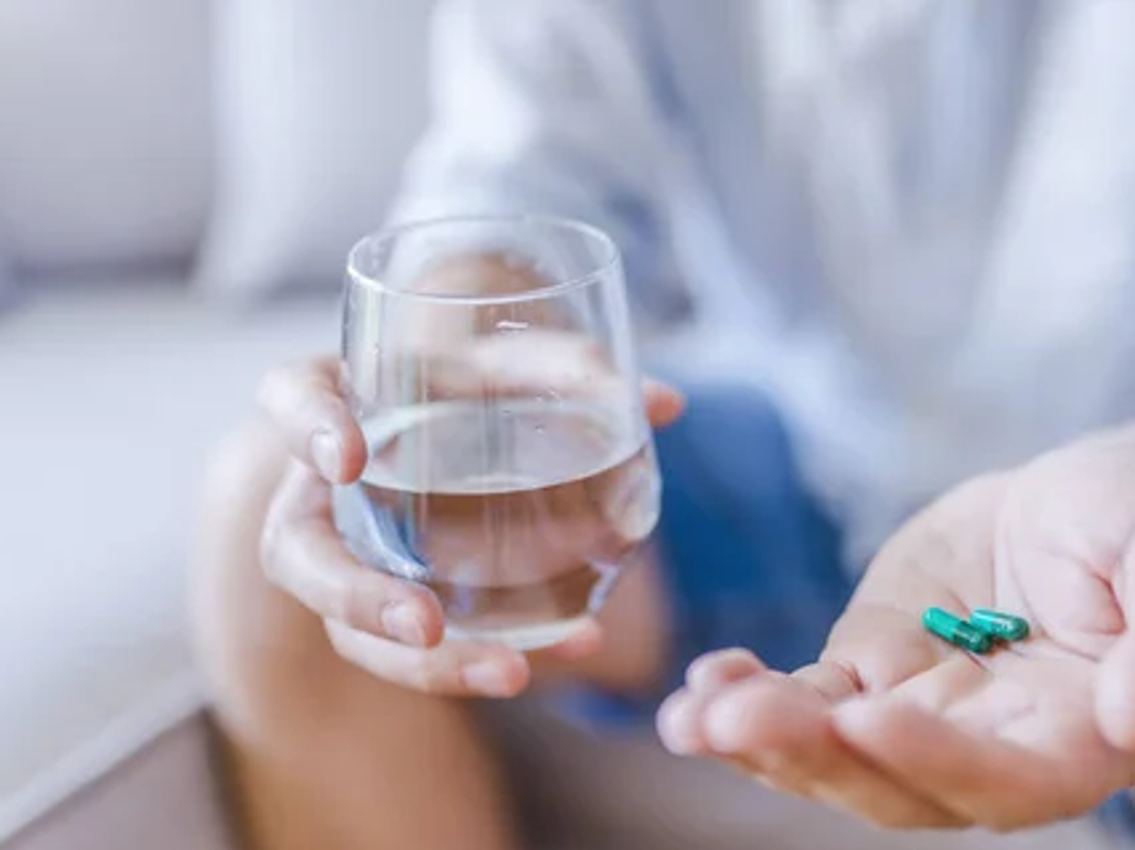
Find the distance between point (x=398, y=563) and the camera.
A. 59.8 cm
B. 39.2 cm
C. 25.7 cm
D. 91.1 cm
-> A
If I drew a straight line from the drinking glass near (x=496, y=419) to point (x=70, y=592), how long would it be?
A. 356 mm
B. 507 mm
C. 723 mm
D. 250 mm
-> D
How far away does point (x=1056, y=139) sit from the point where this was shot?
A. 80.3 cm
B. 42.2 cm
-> A
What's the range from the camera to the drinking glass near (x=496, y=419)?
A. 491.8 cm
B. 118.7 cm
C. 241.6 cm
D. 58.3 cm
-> D
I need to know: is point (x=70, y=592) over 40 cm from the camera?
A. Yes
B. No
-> A
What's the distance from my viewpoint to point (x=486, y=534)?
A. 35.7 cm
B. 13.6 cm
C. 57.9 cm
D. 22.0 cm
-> C
